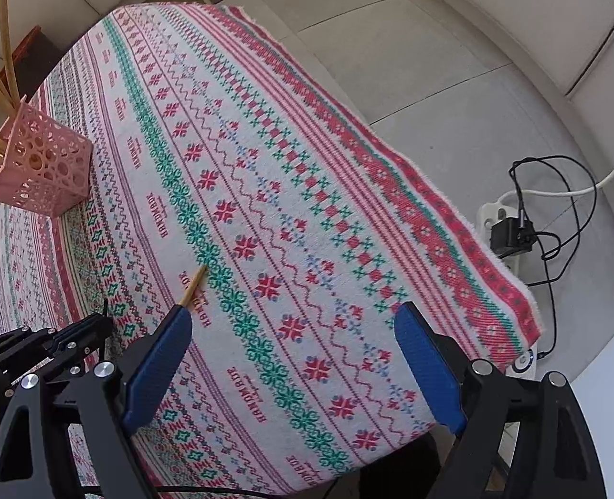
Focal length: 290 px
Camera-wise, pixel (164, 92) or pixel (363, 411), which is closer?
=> Pixel (363, 411)
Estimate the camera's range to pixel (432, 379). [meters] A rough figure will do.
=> 0.08 m
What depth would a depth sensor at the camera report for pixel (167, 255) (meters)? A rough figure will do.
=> 0.19 m
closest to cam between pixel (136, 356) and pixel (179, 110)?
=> Pixel (136, 356)
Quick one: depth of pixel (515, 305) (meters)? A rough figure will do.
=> 0.15 m
